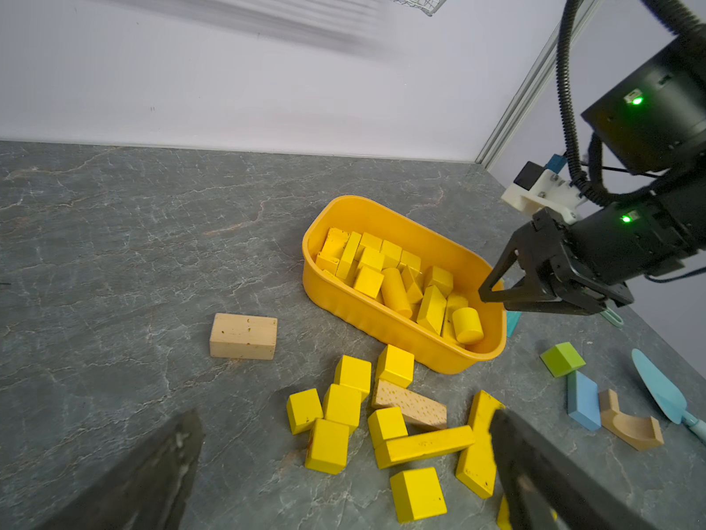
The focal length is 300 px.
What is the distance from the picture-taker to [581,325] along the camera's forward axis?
1.629 ft

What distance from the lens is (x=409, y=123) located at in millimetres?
667

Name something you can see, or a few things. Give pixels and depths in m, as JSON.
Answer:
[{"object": "green wooden cube", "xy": [562, 359], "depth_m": 0.393}, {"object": "plain tan wooden block", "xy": [409, 406], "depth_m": 0.299}, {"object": "light blue block", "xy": [583, 399], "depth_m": 0.374}, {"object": "yellow building blocks", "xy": [416, 493], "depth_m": 0.238}, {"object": "yellow-orange oval plastic tub", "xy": [368, 317], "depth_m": 0.323}]

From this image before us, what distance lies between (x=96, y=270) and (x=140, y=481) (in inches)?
12.87

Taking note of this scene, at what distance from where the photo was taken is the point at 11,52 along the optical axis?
1.119 feet

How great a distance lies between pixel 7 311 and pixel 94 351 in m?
0.088

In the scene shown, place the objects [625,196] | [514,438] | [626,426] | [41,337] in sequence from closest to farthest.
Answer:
1. [514,438]
2. [625,196]
3. [41,337]
4. [626,426]

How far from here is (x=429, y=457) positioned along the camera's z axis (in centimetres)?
28.1

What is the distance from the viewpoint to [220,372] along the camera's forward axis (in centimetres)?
27.8

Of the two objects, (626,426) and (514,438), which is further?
(626,426)

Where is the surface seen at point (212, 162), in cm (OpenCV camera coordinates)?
(-23.1, -15.8, 47.5)

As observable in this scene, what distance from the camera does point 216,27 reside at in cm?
41.7

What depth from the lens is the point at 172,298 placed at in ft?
1.015

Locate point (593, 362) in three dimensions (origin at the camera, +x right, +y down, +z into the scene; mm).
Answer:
(342, 131, 447)

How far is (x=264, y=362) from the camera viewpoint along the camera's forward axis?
0.296 m

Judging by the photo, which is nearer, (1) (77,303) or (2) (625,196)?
(2) (625,196)

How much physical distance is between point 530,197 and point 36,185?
1.818ft

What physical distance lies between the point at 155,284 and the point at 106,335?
64mm
